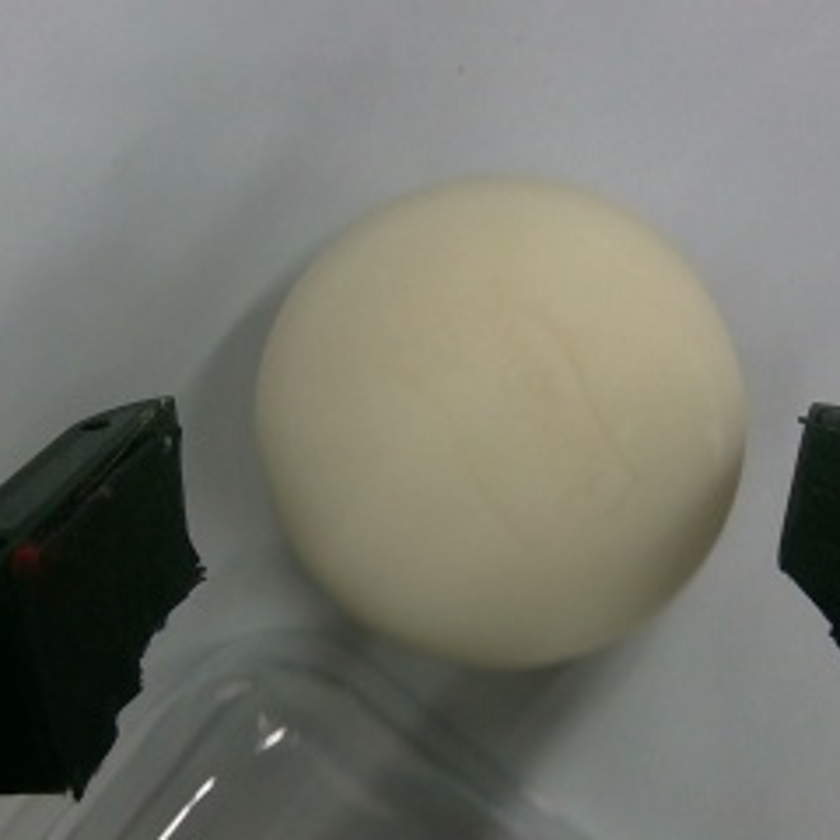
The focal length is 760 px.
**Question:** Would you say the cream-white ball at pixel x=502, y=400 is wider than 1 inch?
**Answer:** Yes

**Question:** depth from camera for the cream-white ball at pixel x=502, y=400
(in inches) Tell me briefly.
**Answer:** Looks like 3.8 inches.

